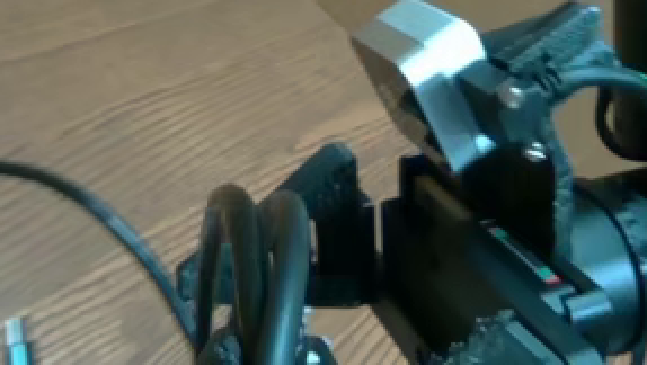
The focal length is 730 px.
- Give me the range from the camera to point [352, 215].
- 27.4 cm.
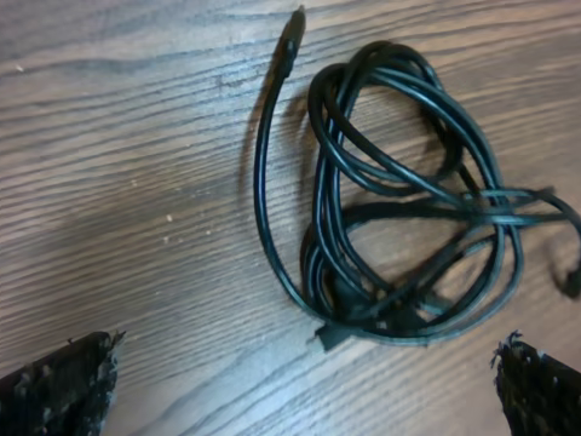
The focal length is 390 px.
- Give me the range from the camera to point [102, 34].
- 17.8 cm.
